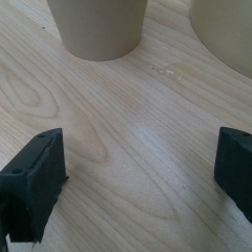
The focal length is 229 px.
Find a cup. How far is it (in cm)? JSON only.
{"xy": [101, 26], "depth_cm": 11.9}
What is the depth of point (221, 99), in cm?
12.6
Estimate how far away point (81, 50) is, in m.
0.137
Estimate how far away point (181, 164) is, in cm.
10.7
